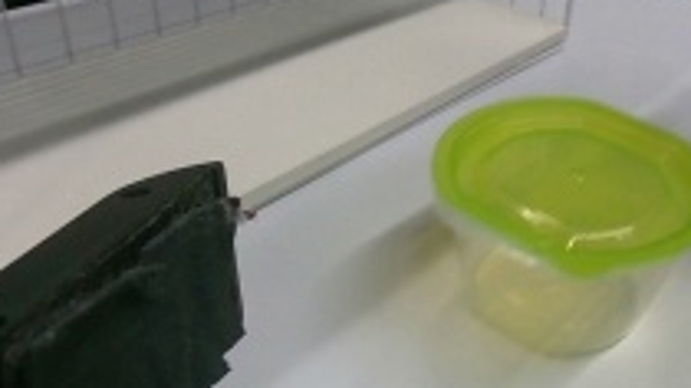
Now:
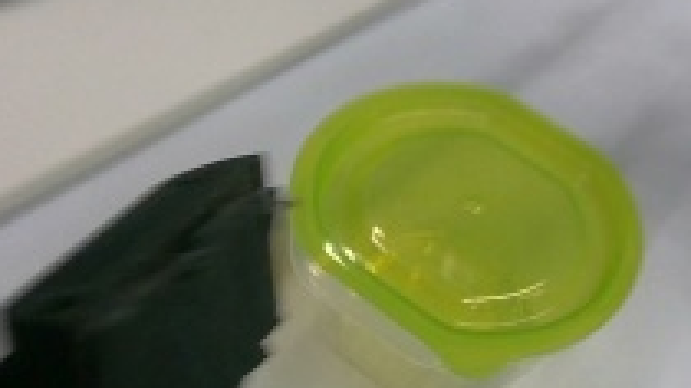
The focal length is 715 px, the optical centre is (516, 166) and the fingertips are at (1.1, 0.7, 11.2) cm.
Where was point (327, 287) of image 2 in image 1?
[467, 229]
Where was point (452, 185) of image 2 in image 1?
[559, 165]
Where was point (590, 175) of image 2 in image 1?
[671, 153]
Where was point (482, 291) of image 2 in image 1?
[589, 230]
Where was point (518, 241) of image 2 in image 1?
[615, 198]
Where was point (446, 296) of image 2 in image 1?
[561, 234]
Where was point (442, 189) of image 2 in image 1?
[552, 168]
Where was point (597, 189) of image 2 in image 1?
[678, 162]
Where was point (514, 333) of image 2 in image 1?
[616, 252]
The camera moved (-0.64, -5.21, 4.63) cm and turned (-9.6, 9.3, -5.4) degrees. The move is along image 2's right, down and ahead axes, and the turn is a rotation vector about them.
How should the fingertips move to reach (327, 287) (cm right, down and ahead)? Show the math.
Match in image 1: (467, 229)
Lens distortion: small
Corrected for the turn = (467, 229) rotated by (9.6, -9.3, 5.4) degrees = (348, 98)
Disparity in y = 98 − 287 = -189 px
Pixels from centre = 98 − 166 = -68 px
Depth = (focal length × move down − pixels from centre × move ahead) / disparity = (715 × (-5.21) − (-68) × 4.63) / (-189) = (-3725.15 − (-314.84)) / (-189) = -3410.31 / (-189) = 18.0 cm
Right of the camera = (x − centre x) × depth / focal length = (327 − 516) × 18.0 / 715 = -4.8 cm
Down from the camera = (y − centre y) × depth / focal length = (287 − 166) × 18.0 / 715 = 3.0 cm
Offset = (right, down, depth) − fingertips = (-4.8, 3.0, 18.0) − (1.1, 0.7, 11.2) = (-5.9, 2.3, 6.8) cm
Between the fingers? no
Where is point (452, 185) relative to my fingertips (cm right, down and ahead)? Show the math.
Match in image 1: (559, 165)
Lens distortion: small
Corrected for the turn = (559, 165) rotated by (9.6, -9.3, 5.4) degrees = (448, 42)
Disparity in y = 42 − 185 = -143 px
Pixels from centre = 42 − 166 = -124 px
Depth = (focal length × move down − pixels from centre × move ahead) / disparity = (715 × (-5.21) − (-124) × 4.63) / (-143) = (-3725.15 − (-574.12)) / (-143) = -3151.03 / (-143) = 22.0 cm
Right of the camera = (x − centre x) × depth / focal length = (452 − 516) × 22.0 / 715 = -2.0 cm
Down from the camera = (y − centre y) × depth / focal length = (185 − 166) × 22.0 / 715 = 0.6 cm
Offset = (right, down, depth) − fingertips = (-2.0, 0.6, 22.0) − (1.1, 0.7, 11.2) = (-3.1, -0.1, 10.8) cm
Between the fingers? no
